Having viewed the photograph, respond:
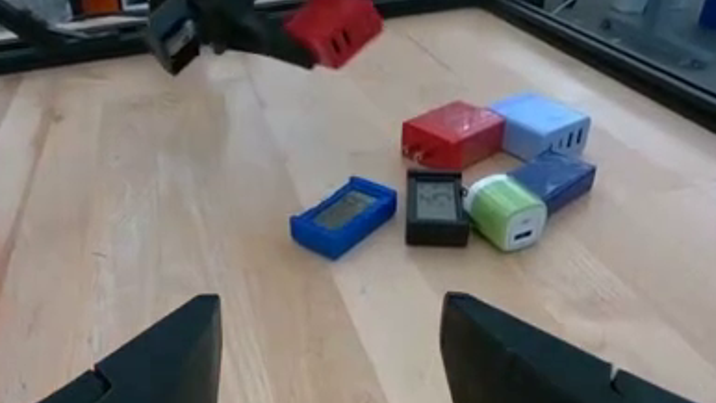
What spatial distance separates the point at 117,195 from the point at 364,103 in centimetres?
22.7

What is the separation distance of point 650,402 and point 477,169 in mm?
361

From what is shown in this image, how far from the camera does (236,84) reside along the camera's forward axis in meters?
0.569

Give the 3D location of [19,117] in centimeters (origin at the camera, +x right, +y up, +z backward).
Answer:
(-31.4, 7.8, -52.0)

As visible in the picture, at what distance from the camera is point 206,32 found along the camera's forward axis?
1.313ft

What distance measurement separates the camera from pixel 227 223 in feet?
1.223

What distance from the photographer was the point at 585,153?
442 millimetres

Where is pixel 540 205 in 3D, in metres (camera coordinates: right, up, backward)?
(0.095, -0.002, -0.337)

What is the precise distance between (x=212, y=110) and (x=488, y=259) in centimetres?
28.9

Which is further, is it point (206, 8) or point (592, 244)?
point (206, 8)

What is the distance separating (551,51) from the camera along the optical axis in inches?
24.30

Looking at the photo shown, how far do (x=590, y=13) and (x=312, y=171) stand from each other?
3262 millimetres

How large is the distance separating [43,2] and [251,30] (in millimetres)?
2496

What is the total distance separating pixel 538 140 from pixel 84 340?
0.305 meters

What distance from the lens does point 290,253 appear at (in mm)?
349

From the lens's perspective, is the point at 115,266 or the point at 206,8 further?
the point at 206,8

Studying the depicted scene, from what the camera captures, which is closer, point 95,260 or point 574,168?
point 95,260

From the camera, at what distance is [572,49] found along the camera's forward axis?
1.990ft

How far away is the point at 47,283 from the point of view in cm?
32.5

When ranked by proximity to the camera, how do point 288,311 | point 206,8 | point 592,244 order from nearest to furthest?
point 288,311 → point 592,244 → point 206,8

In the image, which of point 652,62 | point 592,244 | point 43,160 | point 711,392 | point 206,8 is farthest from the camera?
point 652,62

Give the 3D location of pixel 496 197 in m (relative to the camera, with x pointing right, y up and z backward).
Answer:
(0.074, 0.002, -0.344)

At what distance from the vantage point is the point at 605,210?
0.383 meters
